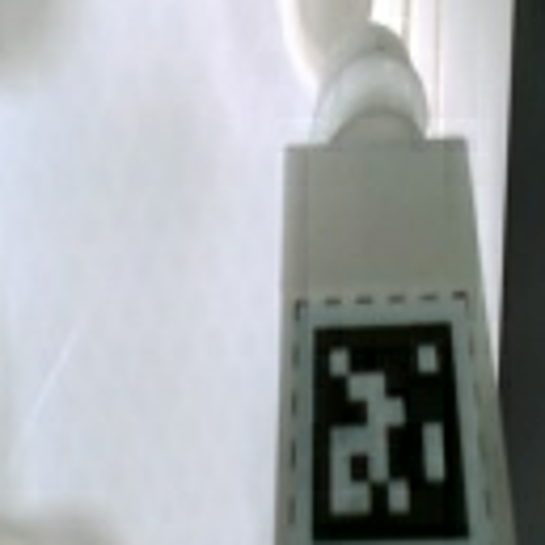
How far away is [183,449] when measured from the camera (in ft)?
0.726

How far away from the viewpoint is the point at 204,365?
0.217m

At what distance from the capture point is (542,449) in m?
0.233

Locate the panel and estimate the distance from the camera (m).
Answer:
[82, 314], 0.210 m

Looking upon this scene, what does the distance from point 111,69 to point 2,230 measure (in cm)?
4.0

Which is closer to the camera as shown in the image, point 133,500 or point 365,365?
point 365,365

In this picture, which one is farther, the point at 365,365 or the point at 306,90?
the point at 306,90

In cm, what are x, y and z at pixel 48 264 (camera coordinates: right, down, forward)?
(-6.5, -0.1, 20.5)

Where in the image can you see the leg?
[386,356]

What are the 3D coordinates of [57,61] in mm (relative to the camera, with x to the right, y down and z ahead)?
(-60, -33, 198)

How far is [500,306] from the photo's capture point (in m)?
0.222

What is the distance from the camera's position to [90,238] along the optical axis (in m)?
0.207

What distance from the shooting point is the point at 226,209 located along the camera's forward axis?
0.685ft

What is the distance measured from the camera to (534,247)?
0.218 metres

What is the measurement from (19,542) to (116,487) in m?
0.030

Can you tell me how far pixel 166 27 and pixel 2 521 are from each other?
10.1 centimetres

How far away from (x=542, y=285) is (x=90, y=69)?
150 millimetres

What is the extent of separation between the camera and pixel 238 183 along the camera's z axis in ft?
0.681

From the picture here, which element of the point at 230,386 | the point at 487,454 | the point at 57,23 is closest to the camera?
the point at 487,454
